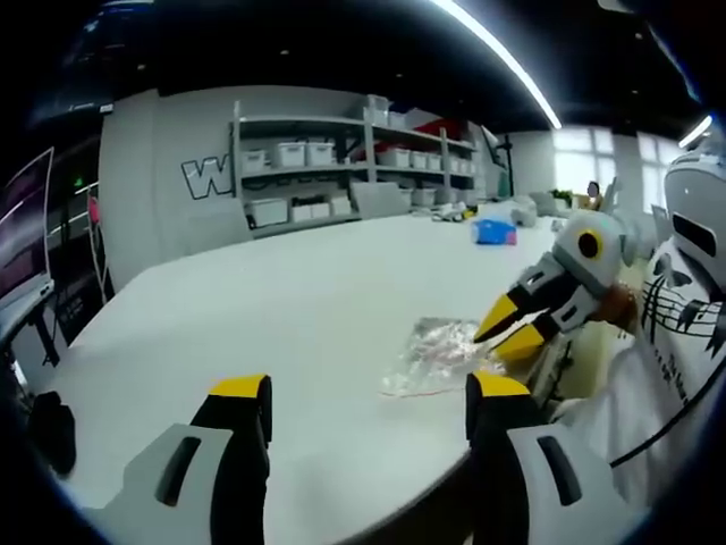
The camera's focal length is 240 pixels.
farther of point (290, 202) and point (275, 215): Point (290, 202).
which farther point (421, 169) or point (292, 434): Point (421, 169).
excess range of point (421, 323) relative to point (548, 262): 0.079 m.
